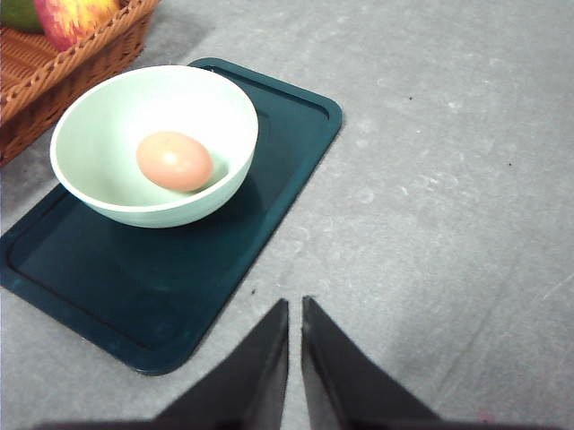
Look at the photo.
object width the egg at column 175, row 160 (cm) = 5
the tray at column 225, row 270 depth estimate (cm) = 28
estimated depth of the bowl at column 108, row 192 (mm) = 276
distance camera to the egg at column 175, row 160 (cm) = 27
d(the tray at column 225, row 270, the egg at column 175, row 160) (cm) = 8
